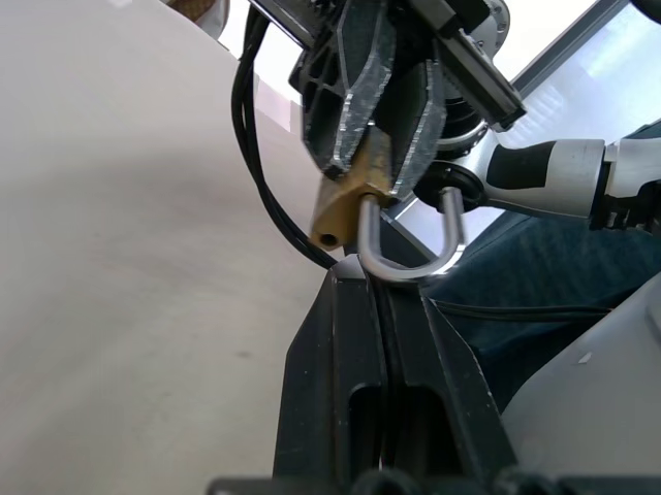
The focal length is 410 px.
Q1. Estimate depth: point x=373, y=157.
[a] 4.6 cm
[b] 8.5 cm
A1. b

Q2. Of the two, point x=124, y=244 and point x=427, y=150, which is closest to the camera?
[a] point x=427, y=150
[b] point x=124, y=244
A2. a

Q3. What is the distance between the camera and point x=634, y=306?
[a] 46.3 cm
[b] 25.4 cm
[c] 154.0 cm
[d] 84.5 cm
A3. b

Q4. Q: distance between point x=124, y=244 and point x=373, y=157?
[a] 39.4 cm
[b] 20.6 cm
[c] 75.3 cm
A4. b

